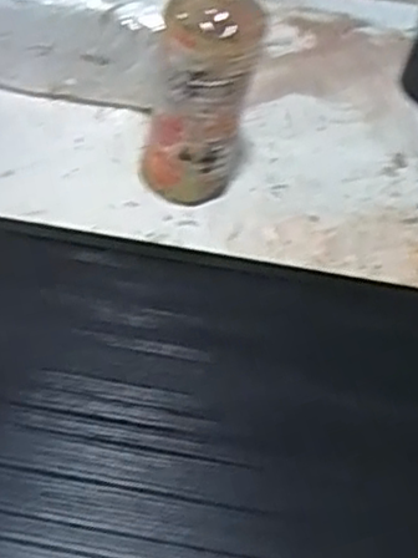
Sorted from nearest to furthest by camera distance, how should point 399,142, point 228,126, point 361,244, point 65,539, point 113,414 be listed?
point 65,539 → point 113,414 → point 228,126 → point 361,244 → point 399,142

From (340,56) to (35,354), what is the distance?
50.0 centimetres

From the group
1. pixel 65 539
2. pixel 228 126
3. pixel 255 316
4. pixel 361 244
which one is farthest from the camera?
pixel 361 244

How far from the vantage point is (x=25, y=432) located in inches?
18.02

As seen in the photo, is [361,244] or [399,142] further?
[399,142]

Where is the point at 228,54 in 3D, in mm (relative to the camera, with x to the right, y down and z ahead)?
(13, -152, 558)

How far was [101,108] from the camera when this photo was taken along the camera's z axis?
727 millimetres

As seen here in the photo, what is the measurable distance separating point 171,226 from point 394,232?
18.0 cm

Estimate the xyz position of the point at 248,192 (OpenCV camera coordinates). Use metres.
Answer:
(0.032, -0.072, 0.689)

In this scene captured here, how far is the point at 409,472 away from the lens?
18.84 inches

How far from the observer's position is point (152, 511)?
0.445 meters

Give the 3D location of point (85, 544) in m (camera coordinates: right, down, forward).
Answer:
(-0.063, 0.135, 0.428)

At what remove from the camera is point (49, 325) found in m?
0.499

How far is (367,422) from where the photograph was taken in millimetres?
501

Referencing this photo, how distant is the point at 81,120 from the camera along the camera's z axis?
71.6cm

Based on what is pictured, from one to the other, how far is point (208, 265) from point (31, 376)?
0.481 ft

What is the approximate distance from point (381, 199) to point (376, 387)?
23.3cm

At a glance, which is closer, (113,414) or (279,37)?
(113,414)

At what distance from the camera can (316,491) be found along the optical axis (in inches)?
18.30

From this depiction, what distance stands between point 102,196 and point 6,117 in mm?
133

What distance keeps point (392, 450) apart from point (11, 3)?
445 millimetres

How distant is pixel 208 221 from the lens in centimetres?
66.4

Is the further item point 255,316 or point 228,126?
point 228,126
